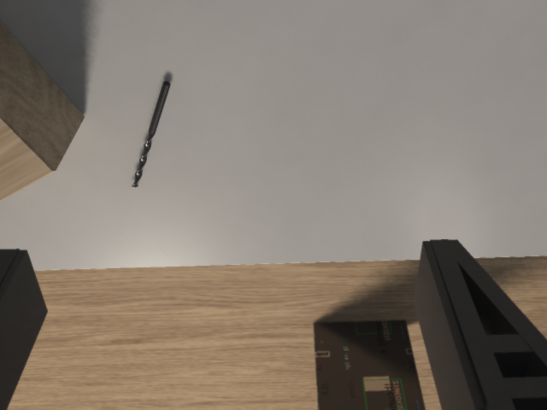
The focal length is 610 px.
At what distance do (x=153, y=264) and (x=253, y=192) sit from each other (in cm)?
6.7

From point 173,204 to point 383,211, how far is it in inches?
3.85

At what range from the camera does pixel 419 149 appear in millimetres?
263

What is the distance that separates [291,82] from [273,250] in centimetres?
9.0

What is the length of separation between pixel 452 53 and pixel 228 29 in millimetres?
88

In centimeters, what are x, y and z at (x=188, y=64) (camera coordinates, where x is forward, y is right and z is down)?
(24.2, -3.3, -5.5)

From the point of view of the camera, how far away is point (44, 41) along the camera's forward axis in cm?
23.7

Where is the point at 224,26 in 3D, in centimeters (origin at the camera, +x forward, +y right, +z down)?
(23.2, -1.9, -6.8)

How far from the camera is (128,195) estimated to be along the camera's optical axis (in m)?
0.280

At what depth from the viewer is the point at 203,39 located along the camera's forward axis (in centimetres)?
23.5

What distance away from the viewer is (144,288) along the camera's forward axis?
1.597 metres

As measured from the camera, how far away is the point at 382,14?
228 mm

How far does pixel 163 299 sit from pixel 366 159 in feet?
4.659

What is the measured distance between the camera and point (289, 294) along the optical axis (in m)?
1.608

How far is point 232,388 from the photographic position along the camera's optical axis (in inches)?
72.65

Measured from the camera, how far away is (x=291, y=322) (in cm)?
167.2

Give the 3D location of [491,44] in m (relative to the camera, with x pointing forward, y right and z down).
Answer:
(0.235, 0.085, -0.063)

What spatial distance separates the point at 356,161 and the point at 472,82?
0.192 ft
